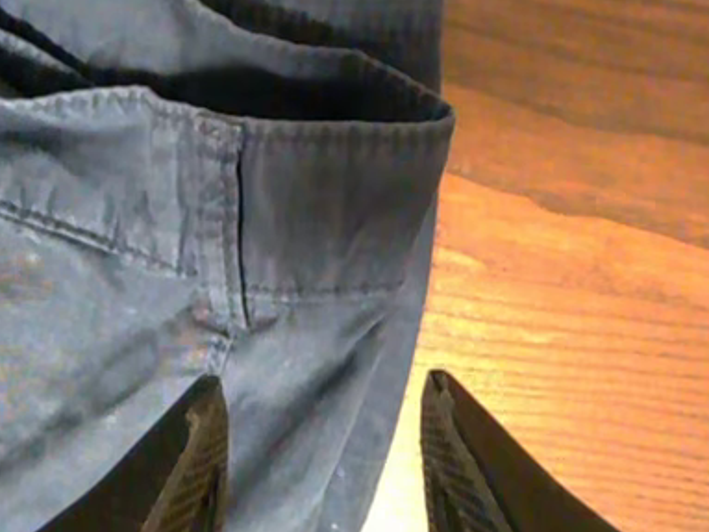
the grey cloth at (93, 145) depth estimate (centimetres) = 16.7
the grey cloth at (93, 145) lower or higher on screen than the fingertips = higher
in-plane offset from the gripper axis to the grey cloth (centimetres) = left by 6.4, up by 1.6
